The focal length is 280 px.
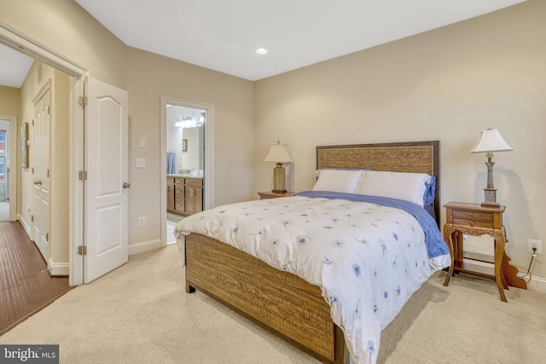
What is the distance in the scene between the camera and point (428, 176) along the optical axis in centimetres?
287

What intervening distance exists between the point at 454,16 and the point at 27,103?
5975 millimetres

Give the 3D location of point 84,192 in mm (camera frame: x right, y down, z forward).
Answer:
(-1787, 97, 2656)

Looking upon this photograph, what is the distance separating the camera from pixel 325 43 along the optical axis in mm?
3340

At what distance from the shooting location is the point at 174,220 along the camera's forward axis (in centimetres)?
562

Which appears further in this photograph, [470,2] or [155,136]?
[155,136]

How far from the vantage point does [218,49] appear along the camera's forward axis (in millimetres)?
3551

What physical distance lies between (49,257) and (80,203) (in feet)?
2.89

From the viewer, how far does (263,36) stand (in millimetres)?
3162

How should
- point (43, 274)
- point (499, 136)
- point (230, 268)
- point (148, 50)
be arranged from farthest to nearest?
1. point (148, 50)
2. point (43, 274)
3. point (499, 136)
4. point (230, 268)

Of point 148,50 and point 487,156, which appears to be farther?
point 148,50

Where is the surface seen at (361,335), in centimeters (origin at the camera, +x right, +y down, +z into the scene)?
(40, 70, 128)

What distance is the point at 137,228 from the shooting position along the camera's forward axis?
3.58 metres

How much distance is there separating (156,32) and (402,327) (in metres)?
3.61

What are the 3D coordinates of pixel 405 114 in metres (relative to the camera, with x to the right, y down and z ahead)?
(1.53, -0.78, 3.22)

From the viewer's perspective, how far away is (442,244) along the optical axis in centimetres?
231

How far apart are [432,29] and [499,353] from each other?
298 cm

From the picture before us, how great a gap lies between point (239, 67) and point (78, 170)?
2.62 metres

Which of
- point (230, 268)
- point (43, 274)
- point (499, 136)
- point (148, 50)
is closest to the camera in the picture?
point (230, 268)

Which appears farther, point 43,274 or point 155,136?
point 155,136

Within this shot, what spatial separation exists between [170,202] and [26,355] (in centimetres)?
476

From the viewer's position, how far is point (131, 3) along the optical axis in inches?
99.7

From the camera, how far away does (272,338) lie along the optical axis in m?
1.82
